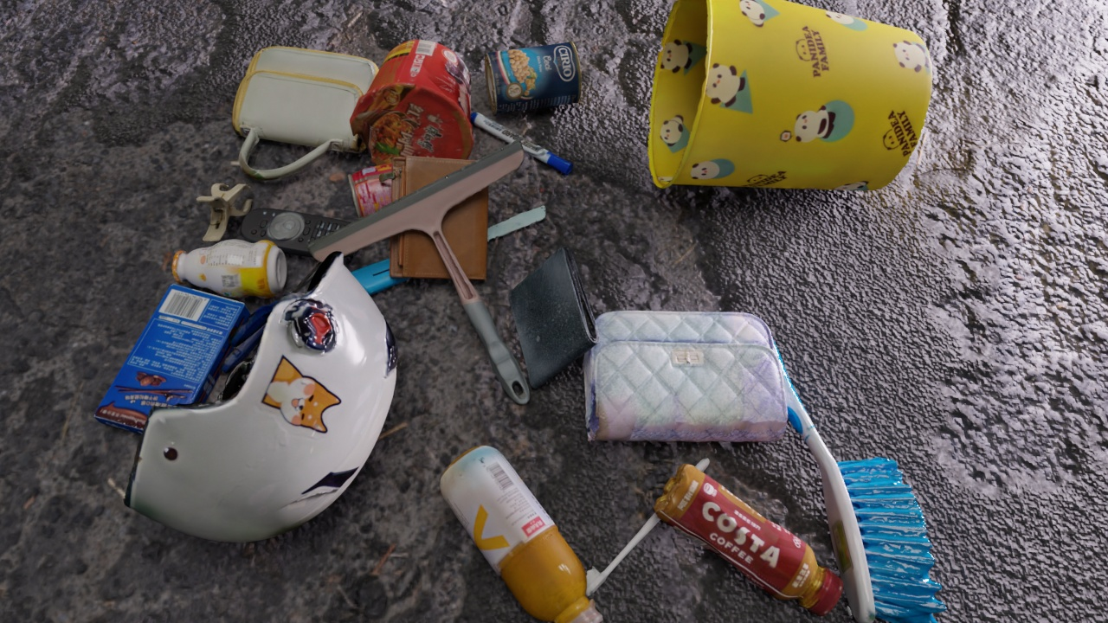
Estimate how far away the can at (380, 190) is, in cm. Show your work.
Endpoints: (348, 176), (403, 160)
Actual size ≈ 6.5 cm
Apparent size = √((403 − 348)² + (176 − 160)²) = 57 px
Focal length ≈ 790 px
Depth = focal length × actual size / apparent size = 790 × 6.5 / 57 = 90.1 cm
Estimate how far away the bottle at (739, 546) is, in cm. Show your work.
Endpoints: (665, 485), (838, 602)
Actual size ≈ 19.0 cm
Apparent size = √((838 − 665)² + (602 − 485)²) = 209 px
Depth = focal length × actual size / apparent size = 790 × 19.0 / 209 = 71.8 cm
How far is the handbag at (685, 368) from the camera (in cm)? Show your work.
Endpoints: (584, 378), (786, 378)
Actual size ≈ 20.3 cm
Apparent size = 786 − 584 = 202 px
Depth = focal length × actual size / apparent size = 790 × 20.3 / 202 = 79.4 cm
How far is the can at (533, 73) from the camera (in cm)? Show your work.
Endpoints: (487, 85), (581, 73)
Actual size ≈ 11.8 cm
Apparent size = √((581 − 487)² + (85 − 73)²) = 95 px
Depth = focal length × actual size / apparent size = 790 × 11.8 / 95 = 98.1 cm
